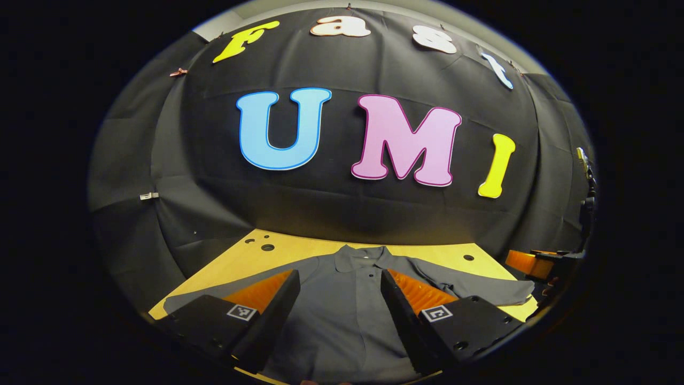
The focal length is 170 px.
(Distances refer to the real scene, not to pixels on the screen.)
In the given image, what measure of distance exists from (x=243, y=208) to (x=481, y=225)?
1.079 m

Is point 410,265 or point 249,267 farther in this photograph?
point 410,265

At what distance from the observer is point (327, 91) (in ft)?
1.440

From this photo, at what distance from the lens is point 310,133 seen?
19.47 inches

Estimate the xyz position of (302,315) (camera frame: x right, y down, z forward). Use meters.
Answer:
(-0.089, 0.302, 0.291)

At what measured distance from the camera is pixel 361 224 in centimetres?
63.8

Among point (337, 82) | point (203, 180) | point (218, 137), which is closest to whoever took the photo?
point (337, 82)

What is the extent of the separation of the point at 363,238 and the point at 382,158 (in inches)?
14.45

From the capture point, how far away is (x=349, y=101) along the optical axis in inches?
17.77

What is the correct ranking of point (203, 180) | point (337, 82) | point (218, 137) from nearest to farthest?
1. point (337, 82)
2. point (218, 137)
3. point (203, 180)

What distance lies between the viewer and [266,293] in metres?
0.102

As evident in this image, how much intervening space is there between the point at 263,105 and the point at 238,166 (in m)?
0.271

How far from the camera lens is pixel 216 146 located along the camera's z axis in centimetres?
51.7

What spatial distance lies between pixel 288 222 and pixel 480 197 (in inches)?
31.23

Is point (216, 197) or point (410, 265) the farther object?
point (216, 197)

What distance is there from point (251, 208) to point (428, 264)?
0.730 metres

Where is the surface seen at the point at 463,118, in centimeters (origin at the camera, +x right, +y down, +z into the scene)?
(41.6, -30.3, 41.9)

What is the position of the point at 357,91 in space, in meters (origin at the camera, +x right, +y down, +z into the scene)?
(0.048, -0.369, 0.435)

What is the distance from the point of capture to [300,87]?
1.428 ft

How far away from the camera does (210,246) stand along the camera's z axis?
1.995 ft

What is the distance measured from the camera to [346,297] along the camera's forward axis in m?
0.365

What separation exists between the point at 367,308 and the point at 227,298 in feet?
1.161

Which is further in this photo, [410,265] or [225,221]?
[225,221]
